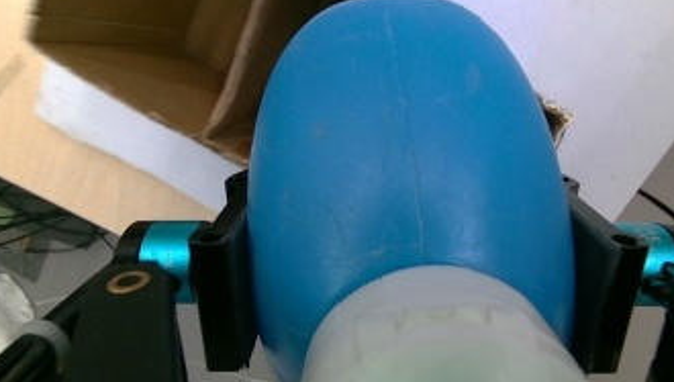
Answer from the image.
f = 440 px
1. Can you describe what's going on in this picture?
A gripper with black jaws and shiny teal parts is around a smooth blue container with a whitish cap-like part nearest the camera. Behind it is an open cardboard box on a pale surface, and some dark cables are visible at the left.
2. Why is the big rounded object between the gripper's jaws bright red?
It's blue, not red.
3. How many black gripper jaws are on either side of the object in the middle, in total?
Two.
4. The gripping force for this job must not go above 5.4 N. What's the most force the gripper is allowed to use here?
The gripper may use up to 5.4 N of force.
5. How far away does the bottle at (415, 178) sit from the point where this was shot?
About 7.6 cm
